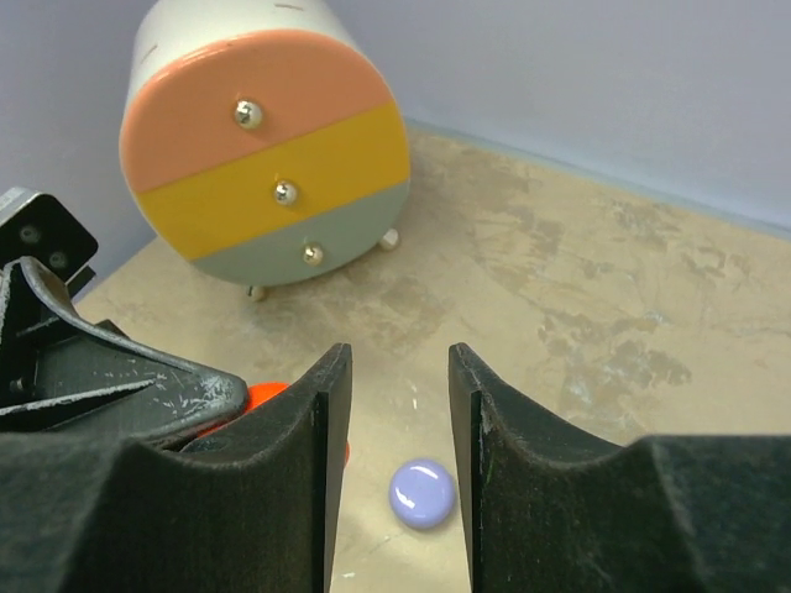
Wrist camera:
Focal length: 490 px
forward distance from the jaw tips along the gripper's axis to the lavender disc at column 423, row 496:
1.2 in
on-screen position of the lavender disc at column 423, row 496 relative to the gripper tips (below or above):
below
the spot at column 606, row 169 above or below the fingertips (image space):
above
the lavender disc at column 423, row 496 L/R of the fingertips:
right
